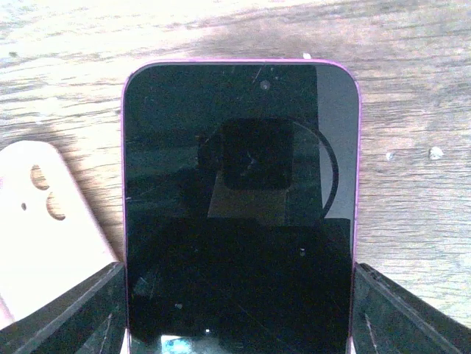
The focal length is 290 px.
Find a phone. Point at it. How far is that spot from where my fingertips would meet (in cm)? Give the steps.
Where the fingertips would meet: at (238, 280), depth ≈ 9.5 cm
Phone: at (241, 156), depth ≈ 8.7 cm
Ahead = object depth - fingertip depth = 8.7 - 9.5 = -0.8 cm
Right of the fingertips ≈ 0.1 cm
Down from the fingertips ≈ -4.1 cm
Total distance = sqrt(ahead^2 + right^2 + down^2) = sqrt((-0.8)^2 + 0.1^2 + (-4.1)^2) = 4.2 cm
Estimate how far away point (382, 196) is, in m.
0.118
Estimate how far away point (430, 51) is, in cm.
11.1
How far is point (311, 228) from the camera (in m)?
0.088
